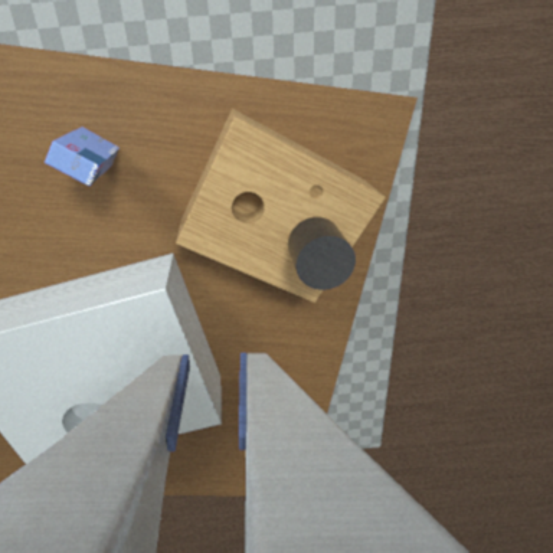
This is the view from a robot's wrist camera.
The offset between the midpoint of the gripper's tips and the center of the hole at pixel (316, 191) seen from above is 65 mm.
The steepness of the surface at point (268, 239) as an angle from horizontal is 0 degrees.
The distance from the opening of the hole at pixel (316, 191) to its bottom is 4 mm.
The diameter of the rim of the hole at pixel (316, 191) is 9 mm.
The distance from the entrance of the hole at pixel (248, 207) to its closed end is 20 mm.
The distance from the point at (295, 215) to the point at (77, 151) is 139 mm.
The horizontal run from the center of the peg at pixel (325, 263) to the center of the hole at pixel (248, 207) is 52 mm.
